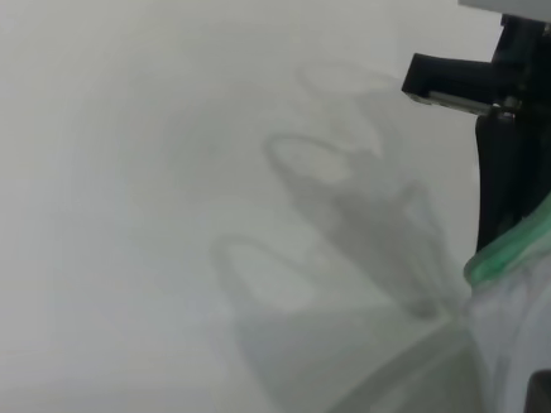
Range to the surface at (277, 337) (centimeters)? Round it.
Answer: 32 cm
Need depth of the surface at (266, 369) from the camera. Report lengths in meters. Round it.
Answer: 0.30 m
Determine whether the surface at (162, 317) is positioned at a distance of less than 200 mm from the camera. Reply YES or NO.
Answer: NO
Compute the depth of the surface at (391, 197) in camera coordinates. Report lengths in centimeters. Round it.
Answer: 42 cm
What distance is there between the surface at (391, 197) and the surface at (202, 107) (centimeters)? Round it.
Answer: 11 cm
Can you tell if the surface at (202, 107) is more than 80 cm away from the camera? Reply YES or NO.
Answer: NO
